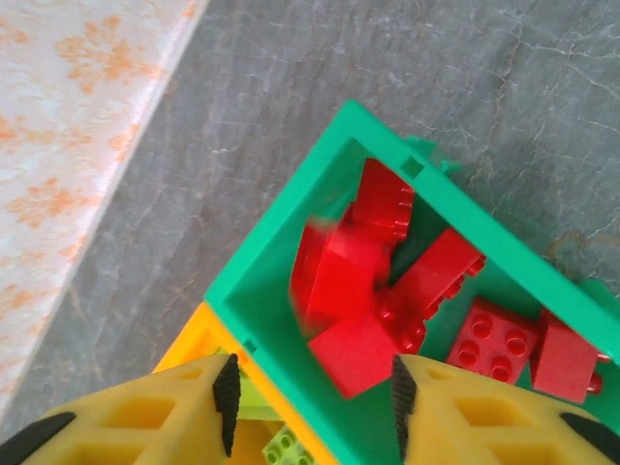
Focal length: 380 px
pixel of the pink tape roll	not in view
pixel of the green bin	column 266, row 292
